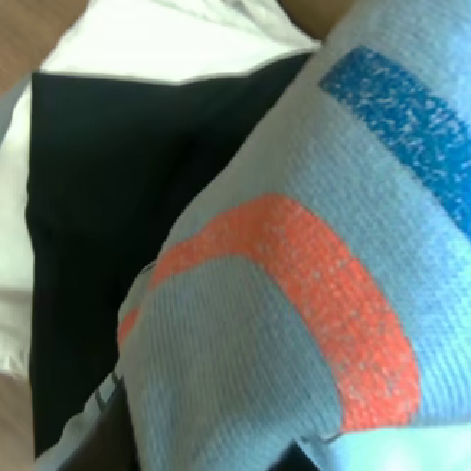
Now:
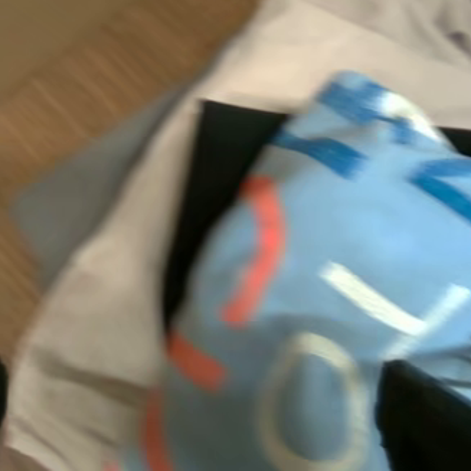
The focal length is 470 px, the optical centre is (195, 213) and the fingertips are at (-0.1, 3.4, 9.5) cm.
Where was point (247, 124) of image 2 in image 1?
[73, 89]
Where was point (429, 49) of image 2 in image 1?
[213, 15]
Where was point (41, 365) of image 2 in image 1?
out of view
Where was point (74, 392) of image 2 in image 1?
out of view
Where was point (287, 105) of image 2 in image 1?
[109, 70]
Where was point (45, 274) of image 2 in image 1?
out of view
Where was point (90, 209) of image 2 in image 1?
out of view
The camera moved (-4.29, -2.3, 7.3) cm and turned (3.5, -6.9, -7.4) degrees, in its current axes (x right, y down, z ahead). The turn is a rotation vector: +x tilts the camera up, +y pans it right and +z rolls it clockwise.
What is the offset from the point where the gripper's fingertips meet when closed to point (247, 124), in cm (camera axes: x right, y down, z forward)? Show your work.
In image 1: (73, 89)
Lens distortion: small
With the camera's turn undone = (73, 89) rotated by (-3.5, 6.9, 7.4) degrees = (147, 111)
Disparity in x = 147 − 247 = -100 px
Pixels from centre = 147 − 195 = -48 px
Depth = (focal length × move right − pixels from centre × move ahead) / disparity = (470 × (-4.29) − (-48) × 7.3) / (-100) = (-2016.3 − (-350.4)) / (-100) = -1665.9 / (-100) = 16.7 cm
Right of the camera = (x − centre x) × depth / focal length = (247 − 195) × 16.7 / 470 = 1.8 cm
Down from the camera = (y − centre y) × depth / focal length = (124 − 213) × 16.7 / 470 = -3.2 cm
Offset = (right, down, depth) − fingertips = (1.8, -3.2, 16.7) − (-0.1, 3.4, 9.5) = (1.9, -6.6, 7.2) cm
If I closed now, would that point be between the fingertips? no
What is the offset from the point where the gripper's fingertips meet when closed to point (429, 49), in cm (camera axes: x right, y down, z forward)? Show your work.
In image 1: (213, 15)
Lens distortion: small
With the camera's turn undone = (213, 15) rotated by (-3.5, 6.9, 7.4) degrees = (292, 53)
Disparity in x = 292 − 429 = -137 px
Pixels from centre = 292 − 195 = 97 px
Depth = (focal length × move right − pixels from centre × move ahead) / disparity = (470 × (-4.29) − 97 × 7.3) / (-137) = (-2016.3 − 708.1) / (-137) = -2724.4 / (-137) = 19.9 cm
Right of the camera = (x − centre x) × depth / focal length = (429 − 195) × 19.9 / 470 = 9.9 cm
Down from the camera = (y − centre y) × depth / focal length = (49 − 213) × 19.9 / 470 = -6.9 cm
Offset = (right, down, depth) − fingertips = (9.9, -6.9, 19.9) − (-0.1, 3.4, 9.5) = (10.0, -10.3, 10.4) cm
If I closed now, would that point be between the fingertips? no
